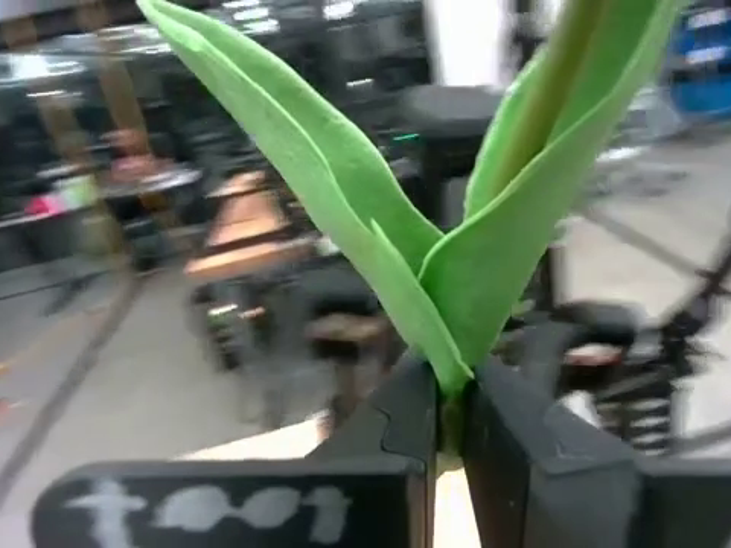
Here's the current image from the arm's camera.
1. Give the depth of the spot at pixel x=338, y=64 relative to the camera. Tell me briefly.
That's 14.4ft.
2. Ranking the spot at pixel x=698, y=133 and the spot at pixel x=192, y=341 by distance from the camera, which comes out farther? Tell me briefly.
The spot at pixel x=698, y=133, I'd say.
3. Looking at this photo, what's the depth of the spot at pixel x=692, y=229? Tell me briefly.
Approximately 10.2ft.
